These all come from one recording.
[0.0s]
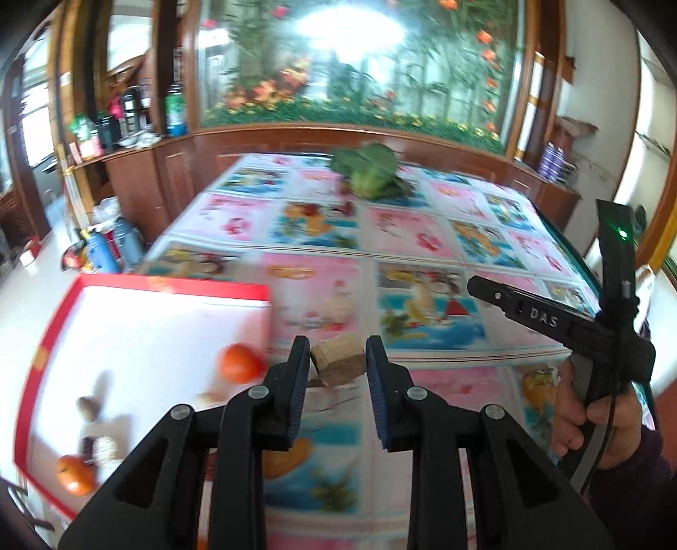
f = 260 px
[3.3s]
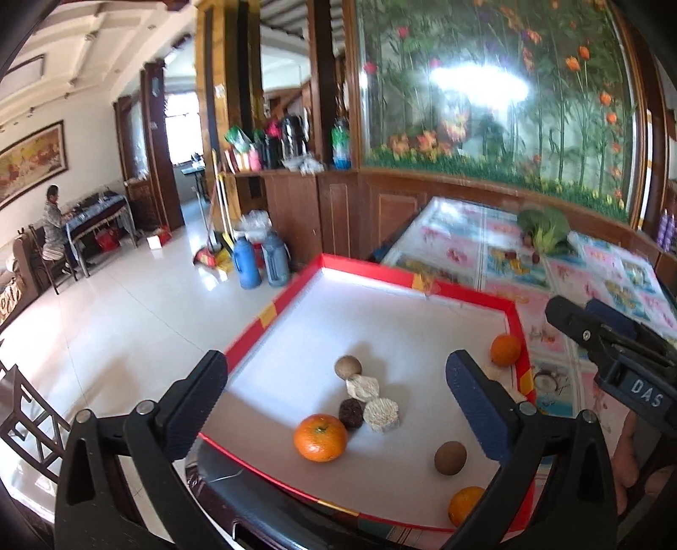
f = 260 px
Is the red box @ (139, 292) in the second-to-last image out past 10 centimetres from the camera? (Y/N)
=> Y.
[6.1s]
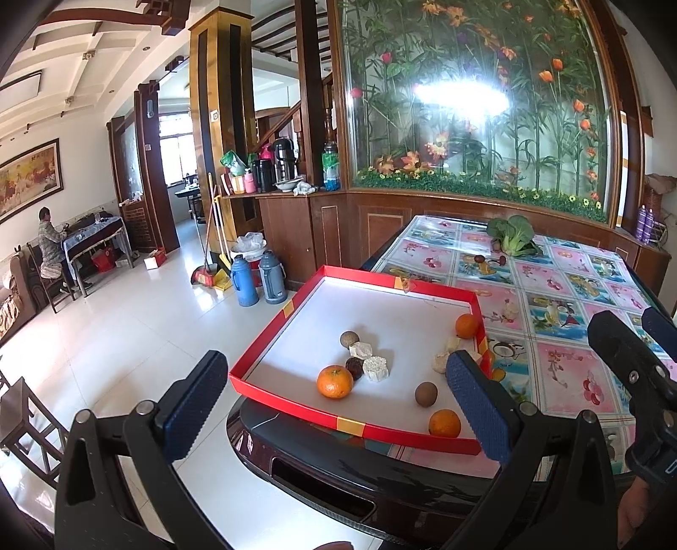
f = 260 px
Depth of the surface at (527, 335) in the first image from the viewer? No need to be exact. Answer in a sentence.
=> The depth of the surface at (527, 335) in the first image is 25 centimetres.
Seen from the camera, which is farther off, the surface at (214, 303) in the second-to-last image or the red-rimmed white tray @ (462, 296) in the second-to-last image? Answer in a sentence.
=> Of the surface at (214, 303) in the second-to-last image and the red-rimmed white tray @ (462, 296) in the second-to-last image, the one farther from the camera is the surface at (214, 303) in the second-to-last image.
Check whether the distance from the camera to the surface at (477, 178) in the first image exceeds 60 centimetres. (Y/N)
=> Y.
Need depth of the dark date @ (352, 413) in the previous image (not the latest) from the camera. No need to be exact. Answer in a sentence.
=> Relative to the camera, the dark date @ (352, 413) in the previous image (not the latest) sits at a depth of 17 centimetres.
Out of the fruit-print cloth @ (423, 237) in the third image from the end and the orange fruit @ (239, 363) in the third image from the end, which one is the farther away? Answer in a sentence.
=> Comparing the orange fruit @ (239, 363) in the third image from the end and the fruit-print cloth @ (423, 237) in the third image from the end, the more distant object is the fruit-print cloth.
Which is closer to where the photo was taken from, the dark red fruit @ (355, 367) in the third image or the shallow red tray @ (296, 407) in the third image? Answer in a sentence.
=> When the dark red fruit @ (355, 367) in the third image and the shallow red tray @ (296, 407) in the third image are compared by distance to the camera, the closer is the shallow red tray.
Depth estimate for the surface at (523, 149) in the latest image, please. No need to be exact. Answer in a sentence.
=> The z-distance from the camera to the surface at (523, 149) in the latest image is 107 centimetres.
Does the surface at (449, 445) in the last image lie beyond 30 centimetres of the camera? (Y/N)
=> N.
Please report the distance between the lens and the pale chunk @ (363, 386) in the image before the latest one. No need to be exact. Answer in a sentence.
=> The estimated depth of the pale chunk @ (363, 386) in the image before the latest one from the camera is 19 centimetres.
